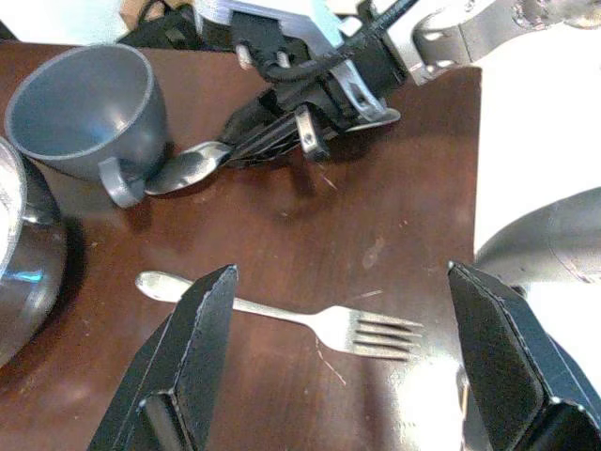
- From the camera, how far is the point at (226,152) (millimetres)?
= 264
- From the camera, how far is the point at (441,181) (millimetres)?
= 252
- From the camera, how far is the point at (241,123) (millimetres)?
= 267
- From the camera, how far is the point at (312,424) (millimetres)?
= 195
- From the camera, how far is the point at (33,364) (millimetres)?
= 223
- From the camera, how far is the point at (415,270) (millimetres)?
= 227
